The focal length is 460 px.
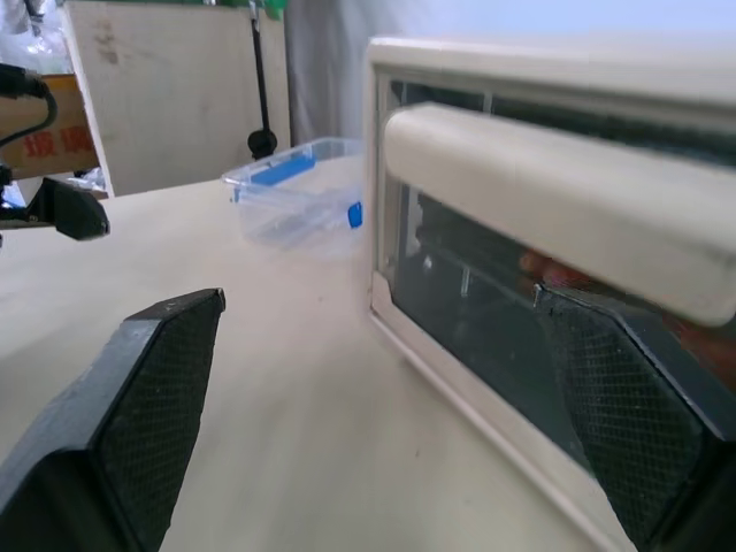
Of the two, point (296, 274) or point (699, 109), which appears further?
point (296, 274)

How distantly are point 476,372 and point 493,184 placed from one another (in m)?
0.121

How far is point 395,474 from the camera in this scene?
23.8cm

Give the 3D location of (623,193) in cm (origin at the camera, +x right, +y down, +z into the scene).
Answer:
(6.4, -2.0, 11.0)

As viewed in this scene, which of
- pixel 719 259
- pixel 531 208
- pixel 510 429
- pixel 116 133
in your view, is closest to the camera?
pixel 719 259

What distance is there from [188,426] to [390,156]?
14.0 centimetres

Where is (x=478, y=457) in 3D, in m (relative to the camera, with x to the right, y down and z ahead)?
(0.064, 0.098, 0.245)

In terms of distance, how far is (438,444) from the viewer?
254 mm

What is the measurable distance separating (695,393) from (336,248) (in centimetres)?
41.1

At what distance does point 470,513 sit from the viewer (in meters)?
0.215

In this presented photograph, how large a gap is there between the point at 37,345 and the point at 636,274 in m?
0.389

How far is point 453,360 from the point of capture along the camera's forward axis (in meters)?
0.245

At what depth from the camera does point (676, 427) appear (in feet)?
0.199

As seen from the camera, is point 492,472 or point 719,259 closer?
point 719,259

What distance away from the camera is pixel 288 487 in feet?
0.765

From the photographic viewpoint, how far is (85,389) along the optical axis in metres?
0.063

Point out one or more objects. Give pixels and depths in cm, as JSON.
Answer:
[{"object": "handle", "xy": [552, 194], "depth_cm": 12.8}]

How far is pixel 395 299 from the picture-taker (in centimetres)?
28.8
